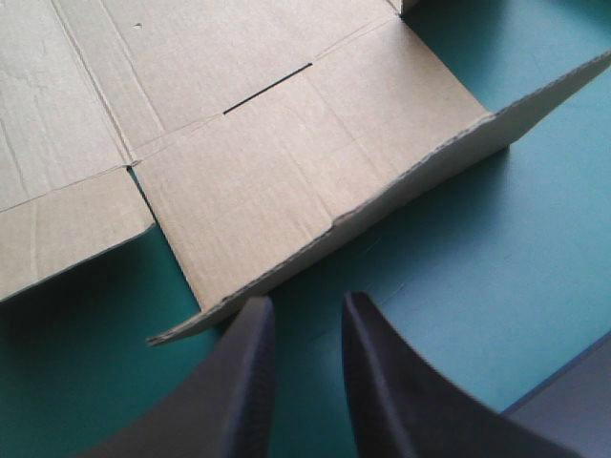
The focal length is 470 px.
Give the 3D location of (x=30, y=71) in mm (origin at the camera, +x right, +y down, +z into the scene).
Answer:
(-162, -80, 285)

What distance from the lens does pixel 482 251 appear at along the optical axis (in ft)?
0.717

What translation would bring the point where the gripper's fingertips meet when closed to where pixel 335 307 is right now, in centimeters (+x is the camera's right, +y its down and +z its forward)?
(1.4, 1.5, 9.6)

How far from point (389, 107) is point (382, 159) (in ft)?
0.104

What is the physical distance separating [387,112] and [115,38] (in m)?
0.170

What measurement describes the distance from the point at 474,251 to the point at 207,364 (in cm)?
16.5

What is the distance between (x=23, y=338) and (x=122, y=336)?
0.049m

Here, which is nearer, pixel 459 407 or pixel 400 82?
pixel 459 407

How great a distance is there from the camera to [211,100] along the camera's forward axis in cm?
26.5

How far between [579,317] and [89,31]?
1.004ft

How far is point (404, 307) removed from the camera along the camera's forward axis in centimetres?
21.3

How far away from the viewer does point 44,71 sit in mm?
284

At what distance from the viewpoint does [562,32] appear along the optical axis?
0.259 meters

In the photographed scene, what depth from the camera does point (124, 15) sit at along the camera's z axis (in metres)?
0.294

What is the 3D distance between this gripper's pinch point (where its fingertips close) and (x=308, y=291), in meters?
0.100

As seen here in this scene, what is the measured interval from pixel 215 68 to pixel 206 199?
0.082m

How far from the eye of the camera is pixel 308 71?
0.873 ft

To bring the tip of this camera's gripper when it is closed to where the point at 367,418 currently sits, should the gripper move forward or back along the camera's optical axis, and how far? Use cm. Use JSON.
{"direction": "back", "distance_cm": 3.5}

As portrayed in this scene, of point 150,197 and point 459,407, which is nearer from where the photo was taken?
point 459,407

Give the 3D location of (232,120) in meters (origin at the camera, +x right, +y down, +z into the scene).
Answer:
(-0.038, -0.046, 0.258)

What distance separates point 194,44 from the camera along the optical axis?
0.280 meters

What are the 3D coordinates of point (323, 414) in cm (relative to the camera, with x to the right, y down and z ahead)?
(0.9, 8.8, 20.0)

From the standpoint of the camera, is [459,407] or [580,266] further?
[580,266]

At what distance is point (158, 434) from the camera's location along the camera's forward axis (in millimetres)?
64

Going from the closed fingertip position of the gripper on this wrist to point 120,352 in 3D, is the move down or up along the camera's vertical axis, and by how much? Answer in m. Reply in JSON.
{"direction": "down", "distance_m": 0.036}
